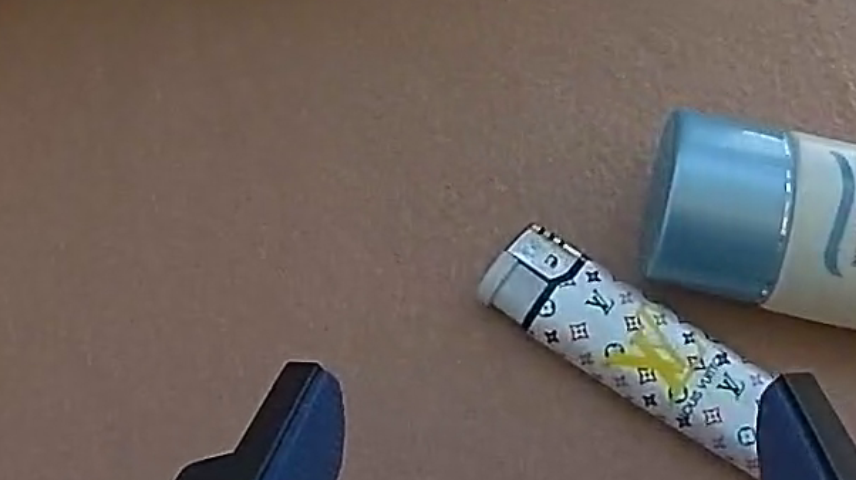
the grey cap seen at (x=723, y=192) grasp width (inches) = 1.3
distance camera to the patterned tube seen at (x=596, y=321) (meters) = 0.192
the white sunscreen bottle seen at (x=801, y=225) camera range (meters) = 0.190
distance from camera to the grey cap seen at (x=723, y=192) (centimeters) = 19.2
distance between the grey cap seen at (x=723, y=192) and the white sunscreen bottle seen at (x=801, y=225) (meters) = 0.019
